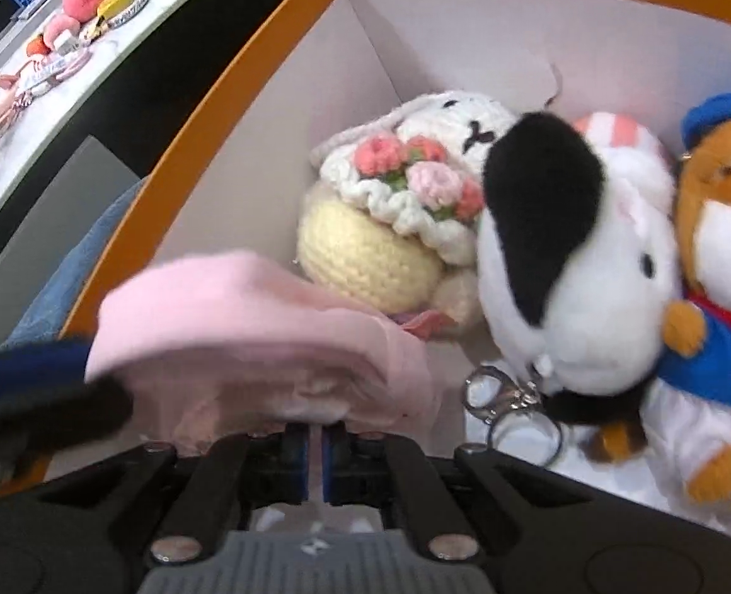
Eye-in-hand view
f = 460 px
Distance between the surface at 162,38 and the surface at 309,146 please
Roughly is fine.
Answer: 0.49 m
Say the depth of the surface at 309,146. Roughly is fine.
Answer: 0.18 m
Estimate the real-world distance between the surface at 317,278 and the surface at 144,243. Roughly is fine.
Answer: 0.06 m
